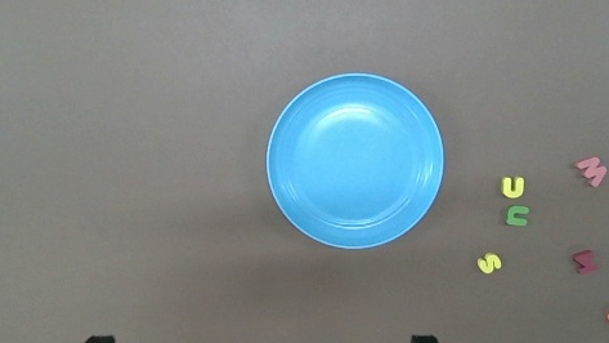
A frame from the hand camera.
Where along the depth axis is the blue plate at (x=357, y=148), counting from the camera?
57.5 centimeters
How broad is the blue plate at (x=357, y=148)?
19.7 centimeters
